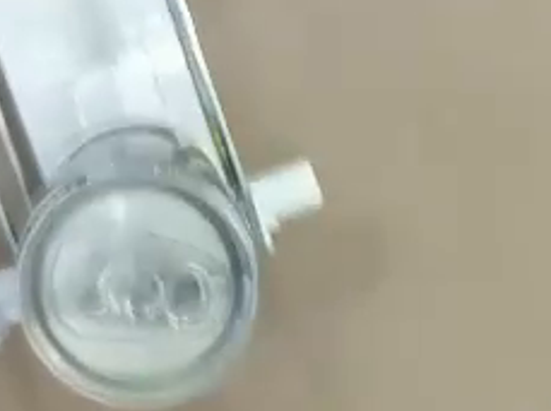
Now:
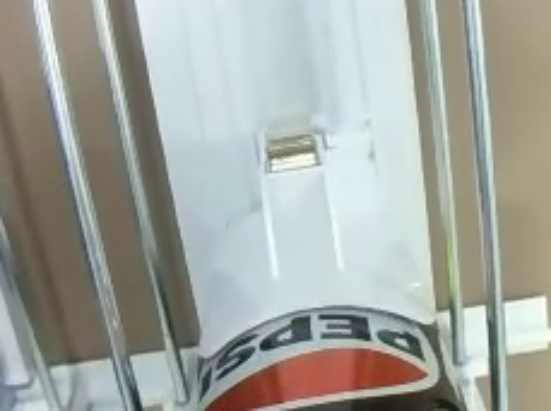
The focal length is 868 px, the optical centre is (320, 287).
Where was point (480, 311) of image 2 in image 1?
[265, 182]
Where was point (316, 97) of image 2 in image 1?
[114, 46]
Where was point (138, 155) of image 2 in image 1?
[5, 111]
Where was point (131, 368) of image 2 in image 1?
hidden
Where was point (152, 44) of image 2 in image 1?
[2, 31]
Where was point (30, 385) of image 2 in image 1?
out of view
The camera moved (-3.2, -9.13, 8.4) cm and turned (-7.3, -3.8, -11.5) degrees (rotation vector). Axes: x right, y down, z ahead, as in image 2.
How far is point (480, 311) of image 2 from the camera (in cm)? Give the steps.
In image 1: (265, 182)
Lens distortion: small
Corrected for the turn = (265, 182) rotated by (7.3, 3.8, 11.5) degrees = (355, 65)
Parallax in y = 65 − 311 = -246 px
Pixels from centre = 65 − 287 = -222 px
Depth = (focal length × move down − pixels from centre × move ahead) / parallax = (868 × (-9.13) − (-222) × 8.4) / (-246) = (-7924.84 − (-1864.8)) / (-246) = -6060.04 / (-246) = 24.6 cm
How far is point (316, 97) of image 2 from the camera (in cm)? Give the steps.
In image 1: (114, 46)
Lens distortion: too large to triangulate
Depth by eye ≈ 21.2 cm
